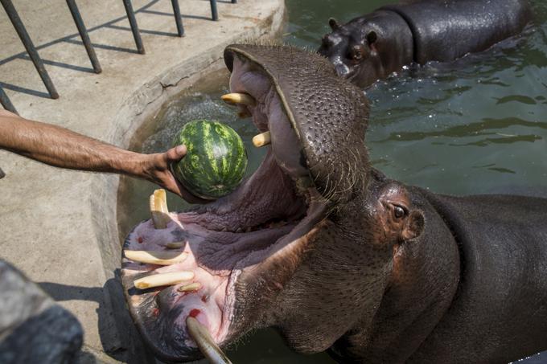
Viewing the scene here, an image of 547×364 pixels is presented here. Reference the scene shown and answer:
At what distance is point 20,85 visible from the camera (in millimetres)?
4348

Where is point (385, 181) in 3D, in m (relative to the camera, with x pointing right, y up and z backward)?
(0.50, 0.00, -2.07)

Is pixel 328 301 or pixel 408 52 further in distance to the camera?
pixel 408 52

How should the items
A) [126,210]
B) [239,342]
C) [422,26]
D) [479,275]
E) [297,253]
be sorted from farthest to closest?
1. [422,26]
2. [126,210]
3. [239,342]
4. [479,275]
5. [297,253]

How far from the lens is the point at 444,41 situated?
613 centimetres

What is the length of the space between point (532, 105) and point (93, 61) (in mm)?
4771

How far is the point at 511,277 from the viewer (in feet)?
8.07

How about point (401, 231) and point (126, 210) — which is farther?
point (126, 210)

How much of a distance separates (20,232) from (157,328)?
5.22 ft

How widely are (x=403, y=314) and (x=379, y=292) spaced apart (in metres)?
0.28

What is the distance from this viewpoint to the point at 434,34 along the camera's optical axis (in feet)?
20.0

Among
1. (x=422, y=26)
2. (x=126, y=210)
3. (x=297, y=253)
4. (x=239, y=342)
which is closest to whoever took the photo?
(x=297, y=253)

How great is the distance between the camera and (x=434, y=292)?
230 centimetres

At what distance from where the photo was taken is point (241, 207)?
7.70ft

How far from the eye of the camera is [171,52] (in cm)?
508

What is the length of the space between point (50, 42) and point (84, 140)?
3259 millimetres

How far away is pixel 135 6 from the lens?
5988 mm

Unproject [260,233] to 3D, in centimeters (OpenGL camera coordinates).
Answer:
(-6, -25, -225)

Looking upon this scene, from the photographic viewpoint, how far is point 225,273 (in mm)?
2057

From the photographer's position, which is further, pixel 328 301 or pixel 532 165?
pixel 532 165

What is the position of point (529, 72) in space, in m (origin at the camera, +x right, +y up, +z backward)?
(3.24, 1.38, -5.93)

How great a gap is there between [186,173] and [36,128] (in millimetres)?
819

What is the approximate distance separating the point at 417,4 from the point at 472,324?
525 cm
